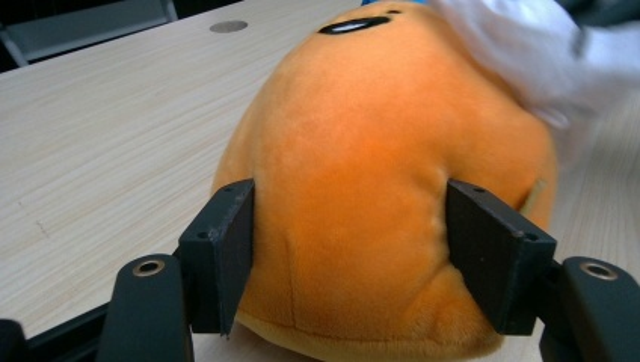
Which has the lower depth value, the surface at (178, 124) or the surface at (56, 284)?
Answer:
the surface at (56, 284)
Is the surface at (106, 288) or the surface at (83, 211) the nearer one?
Answer:
the surface at (106, 288)
Where along the depth axis is the surface at (382, 116), counting from the camera? No need to be exact.
Answer:
roughly 3 inches
Could you check if the surface at (328, 196) is closer to the camera than 2 inches?
Answer:
no
How far is the surface at (444, 38) from me, looking through this camera? No need to be exact.
Answer:
roughly 4 inches
